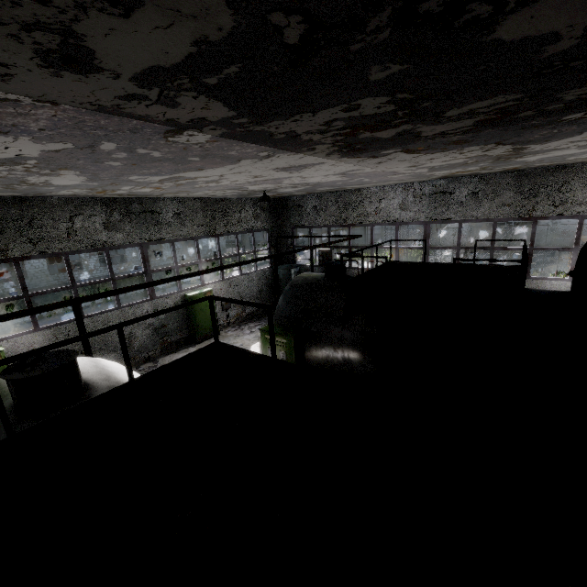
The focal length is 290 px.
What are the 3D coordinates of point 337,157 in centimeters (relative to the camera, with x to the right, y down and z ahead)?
(92, -288, 621)

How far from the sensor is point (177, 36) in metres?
1.82

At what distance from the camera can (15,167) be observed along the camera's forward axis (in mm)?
5094

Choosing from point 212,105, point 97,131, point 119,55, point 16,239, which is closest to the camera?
point 119,55

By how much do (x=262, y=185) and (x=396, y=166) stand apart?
480cm

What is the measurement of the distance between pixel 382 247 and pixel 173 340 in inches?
450

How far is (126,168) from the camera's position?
230 inches

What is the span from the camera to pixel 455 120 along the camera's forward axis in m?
4.09

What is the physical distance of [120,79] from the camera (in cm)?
231

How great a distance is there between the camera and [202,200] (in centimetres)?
1432

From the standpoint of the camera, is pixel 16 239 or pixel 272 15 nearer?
pixel 272 15

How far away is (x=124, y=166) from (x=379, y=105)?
485cm

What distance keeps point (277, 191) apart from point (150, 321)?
26.8ft

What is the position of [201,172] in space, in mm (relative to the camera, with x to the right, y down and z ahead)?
(-2202, -2881, 7012)

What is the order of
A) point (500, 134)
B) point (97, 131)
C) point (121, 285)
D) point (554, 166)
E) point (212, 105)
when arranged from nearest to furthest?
point (212, 105) → point (97, 131) → point (500, 134) → point (554, 166) → point (121, 285)

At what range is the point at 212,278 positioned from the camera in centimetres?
3111

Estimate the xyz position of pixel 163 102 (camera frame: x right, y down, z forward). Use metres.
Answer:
(-1.24, -1.82, 2.80)

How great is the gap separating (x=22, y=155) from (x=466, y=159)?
9327mm

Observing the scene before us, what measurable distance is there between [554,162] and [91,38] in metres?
13.2

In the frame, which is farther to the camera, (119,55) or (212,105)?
(212,105)

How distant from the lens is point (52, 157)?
4.58 m

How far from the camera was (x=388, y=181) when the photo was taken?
12398 millimetres

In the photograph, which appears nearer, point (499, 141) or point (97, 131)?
point (97, 131)
